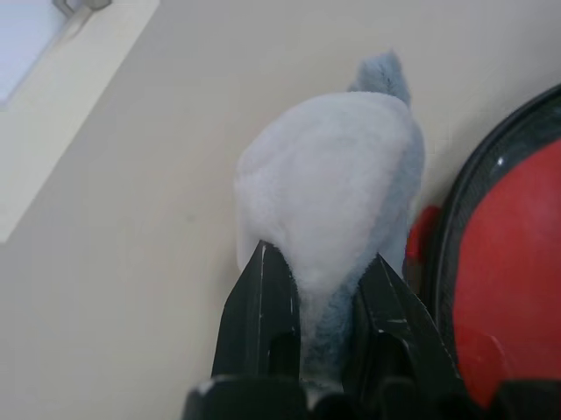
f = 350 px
What's the depth to the surface at x=412, y=154? [inches] Roughly is fine. Answer in a sentence. Answer: The surface at x=412, y=154 lies at roughly 3 in from the camera.
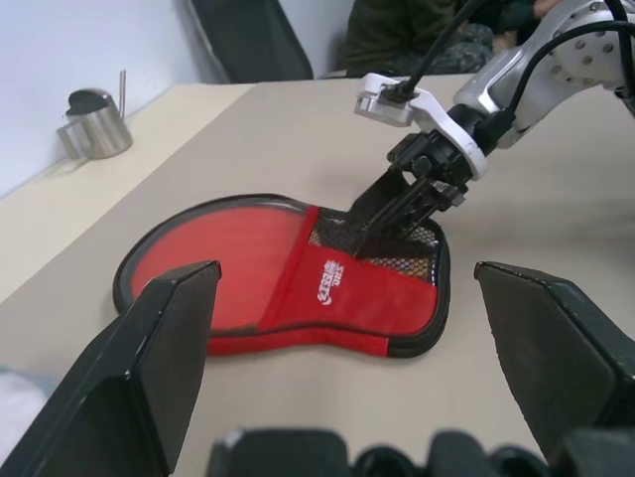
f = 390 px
What's the depth to the surface at x=444, y=313? [inches] Roughly is fine. Answer in a sentence. Answer: The surface at x=444, y=313 lies at roughly 10 in from the camera.
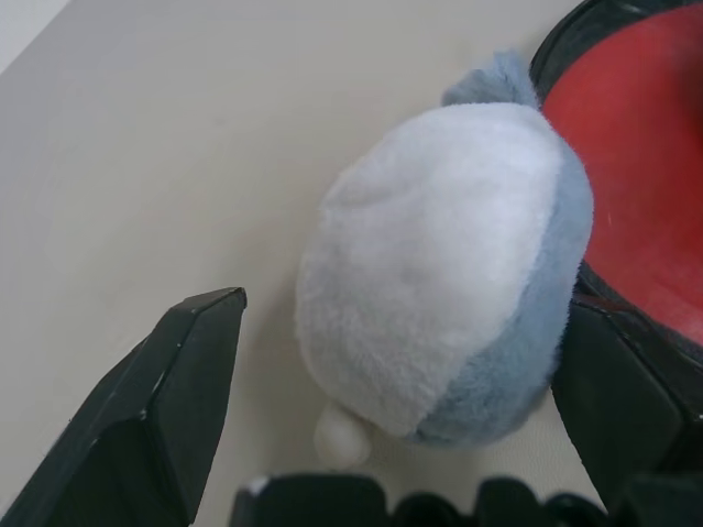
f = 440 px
What's the depth to the surface at x=605, y=94? [inches] Roughly is fine. Answer in a sentence. Answer: The surface at x=605, y=94 lies at roughly 6 in from the camera.
